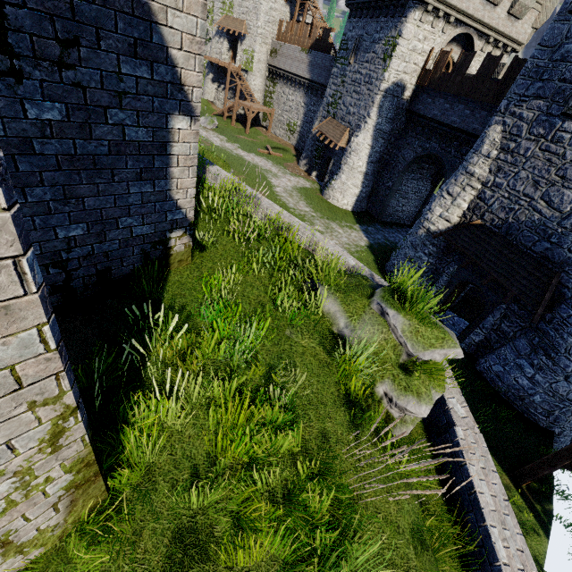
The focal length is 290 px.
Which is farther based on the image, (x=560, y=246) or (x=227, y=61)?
(x=227, y=61)

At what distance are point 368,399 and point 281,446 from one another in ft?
5.77

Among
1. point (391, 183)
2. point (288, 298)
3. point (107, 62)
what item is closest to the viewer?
point (107, 62)

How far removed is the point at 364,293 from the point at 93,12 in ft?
18.3

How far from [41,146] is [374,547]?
5.76 m

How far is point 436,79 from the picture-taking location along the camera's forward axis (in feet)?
64.3

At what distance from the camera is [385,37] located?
20781 millimetres

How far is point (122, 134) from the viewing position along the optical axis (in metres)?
3.78

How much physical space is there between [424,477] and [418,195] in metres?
26.6

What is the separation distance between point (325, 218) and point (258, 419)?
2081 cm

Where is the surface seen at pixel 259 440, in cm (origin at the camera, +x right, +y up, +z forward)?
(-33, -195, 361)

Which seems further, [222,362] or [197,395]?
[222,362]

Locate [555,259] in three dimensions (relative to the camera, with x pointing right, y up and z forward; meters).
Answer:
(10.72, 1.05, 11.38)

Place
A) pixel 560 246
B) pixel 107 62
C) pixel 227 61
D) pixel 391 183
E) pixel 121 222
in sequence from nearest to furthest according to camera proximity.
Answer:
pixel 107 62
pixel 121 222
pixel 560 246
pixel 391 183
pixel 227 61

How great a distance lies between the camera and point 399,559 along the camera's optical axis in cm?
323

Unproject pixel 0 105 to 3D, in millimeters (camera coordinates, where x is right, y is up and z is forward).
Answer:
(-2869, 1809, 2873)

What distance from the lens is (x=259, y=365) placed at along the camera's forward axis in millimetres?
4633

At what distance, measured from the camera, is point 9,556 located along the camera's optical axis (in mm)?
2164

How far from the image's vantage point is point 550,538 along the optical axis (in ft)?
26.6

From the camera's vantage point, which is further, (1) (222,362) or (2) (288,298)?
(2) (288,298)

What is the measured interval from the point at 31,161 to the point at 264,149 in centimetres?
3467

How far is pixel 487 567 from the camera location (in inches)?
141

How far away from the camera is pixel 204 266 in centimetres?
621
